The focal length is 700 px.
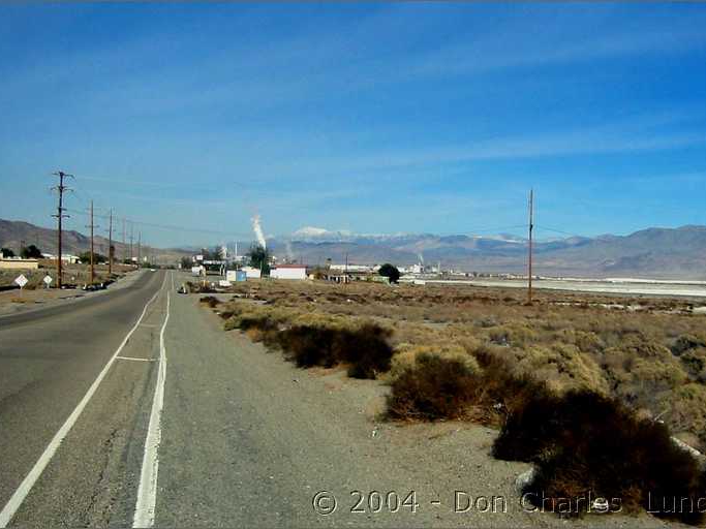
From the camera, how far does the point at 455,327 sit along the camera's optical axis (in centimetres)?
3371

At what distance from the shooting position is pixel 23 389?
43.8ft

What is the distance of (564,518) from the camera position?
6.62m

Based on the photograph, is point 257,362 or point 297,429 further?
point 257,362

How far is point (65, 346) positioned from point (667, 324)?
31.0 metres

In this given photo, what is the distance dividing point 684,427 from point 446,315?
30861 millimetres

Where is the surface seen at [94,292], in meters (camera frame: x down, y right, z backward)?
(3.05, -27.68, -74.29)

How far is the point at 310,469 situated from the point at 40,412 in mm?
5430

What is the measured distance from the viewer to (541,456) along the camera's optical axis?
7.79 m

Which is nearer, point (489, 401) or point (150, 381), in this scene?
point (489, 401)

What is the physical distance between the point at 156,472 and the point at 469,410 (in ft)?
16.0

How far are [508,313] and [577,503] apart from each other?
133 ft

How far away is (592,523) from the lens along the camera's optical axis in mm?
6492

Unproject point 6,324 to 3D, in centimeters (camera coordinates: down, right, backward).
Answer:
(266, -1522, -3042)

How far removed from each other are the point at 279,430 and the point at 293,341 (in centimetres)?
1067

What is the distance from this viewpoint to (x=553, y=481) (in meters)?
6.97

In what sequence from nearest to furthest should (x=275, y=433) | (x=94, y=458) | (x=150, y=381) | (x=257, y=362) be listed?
(x=94, y=458) → (x=275, y=433) → (x=150, y=381) → (x=257, y=362)

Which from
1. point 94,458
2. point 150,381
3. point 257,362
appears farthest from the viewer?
point 257,362

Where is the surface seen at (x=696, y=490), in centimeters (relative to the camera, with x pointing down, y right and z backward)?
(218, 332, -680)

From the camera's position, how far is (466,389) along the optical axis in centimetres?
1099

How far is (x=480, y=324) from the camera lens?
122ft

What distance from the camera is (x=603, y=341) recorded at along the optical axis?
28789 mm

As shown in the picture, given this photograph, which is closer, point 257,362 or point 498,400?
point 498,400
